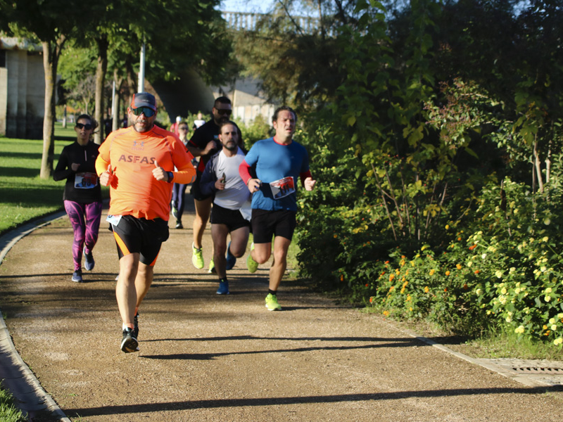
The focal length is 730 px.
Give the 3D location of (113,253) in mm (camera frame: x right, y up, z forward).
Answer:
(-2365, -600, 10419)

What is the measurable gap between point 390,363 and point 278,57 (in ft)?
68.1

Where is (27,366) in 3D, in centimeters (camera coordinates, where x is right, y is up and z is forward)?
(-186, -114, 542)

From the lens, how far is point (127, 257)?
5.72m

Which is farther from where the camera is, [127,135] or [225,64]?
[225,64]

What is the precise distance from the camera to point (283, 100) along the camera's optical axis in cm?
2609

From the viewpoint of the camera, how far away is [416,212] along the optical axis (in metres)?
8.97

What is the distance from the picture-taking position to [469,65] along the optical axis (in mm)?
12635

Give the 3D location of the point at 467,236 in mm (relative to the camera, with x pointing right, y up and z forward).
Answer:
(1992, -275, 7796)

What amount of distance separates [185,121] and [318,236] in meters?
27.7

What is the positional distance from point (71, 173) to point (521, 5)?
968 centimetres

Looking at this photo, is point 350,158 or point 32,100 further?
point 32,100

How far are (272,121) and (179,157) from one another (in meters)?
1.83

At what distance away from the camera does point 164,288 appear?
27.5ft

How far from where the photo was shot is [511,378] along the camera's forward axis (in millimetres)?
5288

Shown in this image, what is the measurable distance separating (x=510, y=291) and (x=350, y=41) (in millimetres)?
4130

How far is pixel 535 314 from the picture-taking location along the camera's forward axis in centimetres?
570

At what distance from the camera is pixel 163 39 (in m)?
22.4

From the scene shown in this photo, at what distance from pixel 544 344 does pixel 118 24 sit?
13787 mm

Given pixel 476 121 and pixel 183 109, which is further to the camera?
pixel 183 109

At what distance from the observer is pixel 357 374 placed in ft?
17.9

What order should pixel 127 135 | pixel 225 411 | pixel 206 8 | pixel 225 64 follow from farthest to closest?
pixel 225 64
pixel 206 8
pixel 127 135
pixel 225 411

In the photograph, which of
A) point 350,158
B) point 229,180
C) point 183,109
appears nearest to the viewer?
point 229,180
